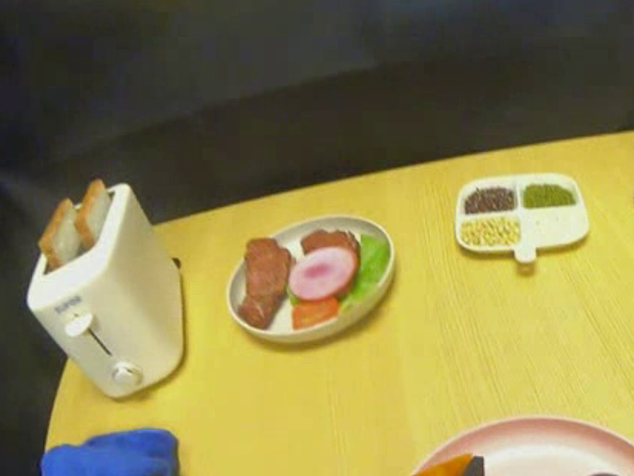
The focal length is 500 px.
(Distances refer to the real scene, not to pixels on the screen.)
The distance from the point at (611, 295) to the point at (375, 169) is 17 inches.
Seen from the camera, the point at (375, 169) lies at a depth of 30 inches.
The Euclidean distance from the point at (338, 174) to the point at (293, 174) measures 3 inches.
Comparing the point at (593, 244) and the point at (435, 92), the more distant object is the point at (435, 92).
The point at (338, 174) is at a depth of 30 inches.
